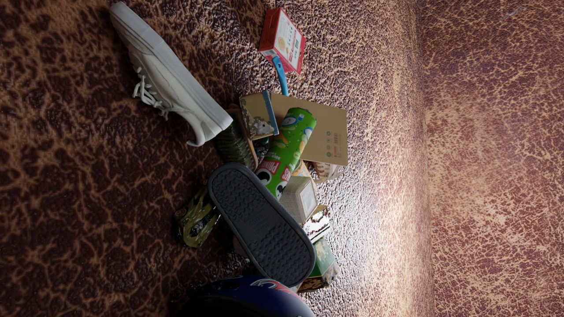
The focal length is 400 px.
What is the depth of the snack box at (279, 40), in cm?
96.8
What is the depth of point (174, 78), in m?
0.576
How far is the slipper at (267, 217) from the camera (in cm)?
73.7
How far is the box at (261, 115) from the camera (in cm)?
79.8
